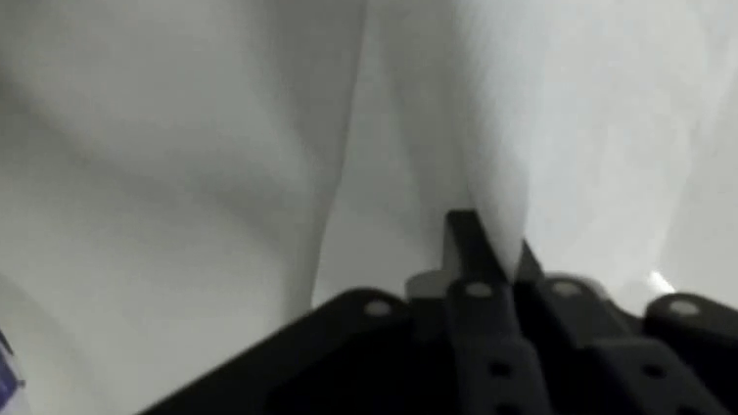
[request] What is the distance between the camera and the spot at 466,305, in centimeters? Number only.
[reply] 12.2
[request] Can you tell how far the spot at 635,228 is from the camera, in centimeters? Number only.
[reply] 18.5
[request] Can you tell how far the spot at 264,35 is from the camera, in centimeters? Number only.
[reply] 16.9
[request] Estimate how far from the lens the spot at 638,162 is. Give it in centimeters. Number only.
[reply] 17.8
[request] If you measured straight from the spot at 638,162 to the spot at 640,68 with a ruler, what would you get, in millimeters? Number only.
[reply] 24
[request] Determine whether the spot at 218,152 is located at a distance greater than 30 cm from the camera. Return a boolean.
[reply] False
